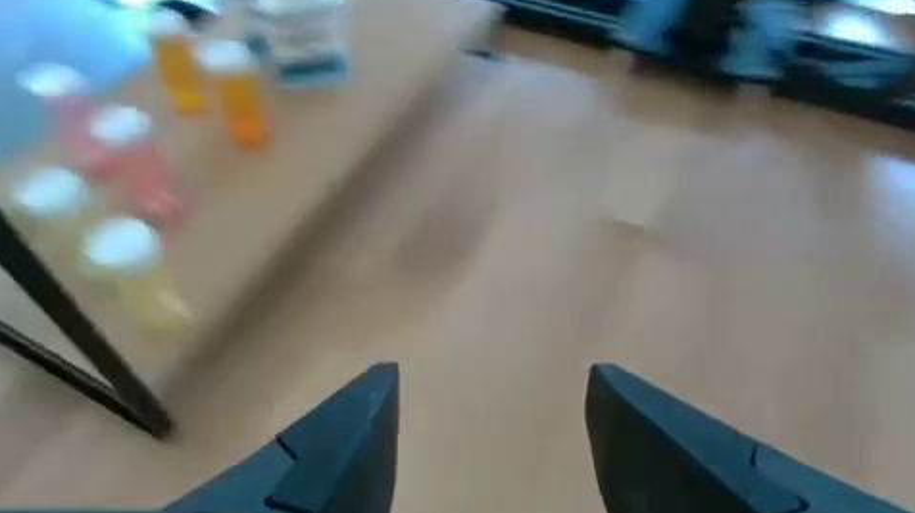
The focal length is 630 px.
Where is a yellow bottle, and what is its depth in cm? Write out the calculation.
Location: (170, 31)
Edges: (165, 9), (186, 114)
Apparent span = √((186 − 165)² + (114 − 9)²) = 107 px
Physical span ≈ 6.8 cm
Depth = focal length × physical span / apparent span = 630 × 6.8 / 107 = 40.0 cm
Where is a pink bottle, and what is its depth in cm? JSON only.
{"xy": [127, 166], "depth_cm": 33.0}
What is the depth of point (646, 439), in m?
0.083
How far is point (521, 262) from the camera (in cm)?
41.4
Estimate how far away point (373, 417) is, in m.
0.087
